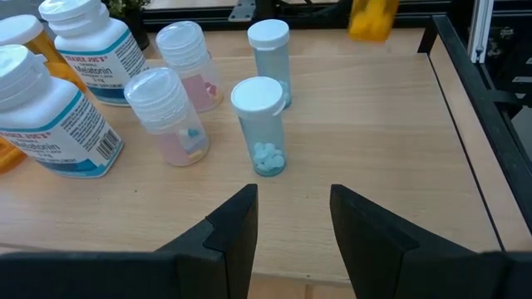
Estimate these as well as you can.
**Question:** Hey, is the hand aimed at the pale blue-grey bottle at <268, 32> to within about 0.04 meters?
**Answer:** Nope

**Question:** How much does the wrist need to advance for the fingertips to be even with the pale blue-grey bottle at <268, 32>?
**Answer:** 0.08 meters

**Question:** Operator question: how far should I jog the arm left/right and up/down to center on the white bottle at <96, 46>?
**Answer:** 0.13 meters to the left, then 0.06 meters up

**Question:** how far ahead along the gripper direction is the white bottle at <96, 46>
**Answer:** 0.10 meters

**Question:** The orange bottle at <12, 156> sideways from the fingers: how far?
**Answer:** 0.21 meters to the left

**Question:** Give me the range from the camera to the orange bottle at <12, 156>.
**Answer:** 0.20 meters

